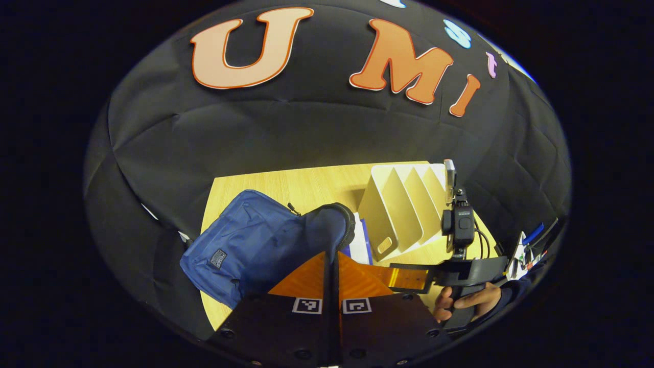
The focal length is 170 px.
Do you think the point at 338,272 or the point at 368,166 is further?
the point at 368,166

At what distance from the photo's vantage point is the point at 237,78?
0.953 feet

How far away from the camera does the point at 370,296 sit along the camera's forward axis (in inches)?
2.77

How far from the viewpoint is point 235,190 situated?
0.56 m

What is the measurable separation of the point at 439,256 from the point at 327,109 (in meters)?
0.66

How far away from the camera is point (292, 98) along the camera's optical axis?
1.288ft

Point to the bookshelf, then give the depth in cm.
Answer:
[404, 205], 41.8 cm

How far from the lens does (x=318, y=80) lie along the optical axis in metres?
0.35

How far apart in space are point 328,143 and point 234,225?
0.43 metres

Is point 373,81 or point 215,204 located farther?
point 215,204

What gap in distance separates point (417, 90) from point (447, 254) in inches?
25.85

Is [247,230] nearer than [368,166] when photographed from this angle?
Yes

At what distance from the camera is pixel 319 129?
513 mm

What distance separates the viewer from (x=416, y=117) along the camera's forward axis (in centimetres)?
52.0

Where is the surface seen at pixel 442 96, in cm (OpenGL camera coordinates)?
(46.4, 41.4, -42.5)

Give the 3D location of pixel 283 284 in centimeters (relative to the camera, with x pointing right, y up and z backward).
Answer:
(-2.7, -6.9, -8.3)

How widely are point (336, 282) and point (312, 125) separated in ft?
1.66

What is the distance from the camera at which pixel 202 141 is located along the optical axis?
42.5 centimetres
